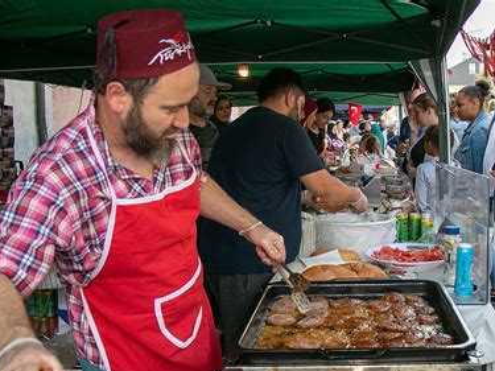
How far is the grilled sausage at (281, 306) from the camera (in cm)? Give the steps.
Opposite edges: (269, 306), (295, 307)
True size ≈ 11.6 cm
Size in the image = sqrt((295 - 269)^2 + (307 - 306)^2) = 26 px
Focal length ≈ 670 px
Distance from the camera = focal length * true size / size in the image = 670 * 11.6 / 26 = 298.9 cm
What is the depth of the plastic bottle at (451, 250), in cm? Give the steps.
Opposite edges: (451, 224), (451, 285)
True size ≈ 31.0 cm
Size in the image = 285 - 224 = 61 px
Distance from the camera = focal length * true size / size in the image = 670 * 31.0 / 61 = 340.5 cm
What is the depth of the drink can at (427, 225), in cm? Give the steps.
Opposite edges: (428, 211), (426, 242)
True size ≈ 19.2 cm
Size in the image = sqrt((428 - 426)^2 + (242 - 211)^2) = 31 px
Distance from the camera = focal length * true size / size in the image = 670 * 19.2 / 31 = 415.0 cm
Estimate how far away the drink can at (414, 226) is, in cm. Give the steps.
Opposite edges: (415, 212), (414, 240)
True size ≈ 18.3 cm
Size in the image = sqrt((415 - 414)^2 + (240 - 212)^2) = 28 px
Distance from the camera = focal length * true size / size in the image = 670 * 18.3 / 28 = 437.9 cm
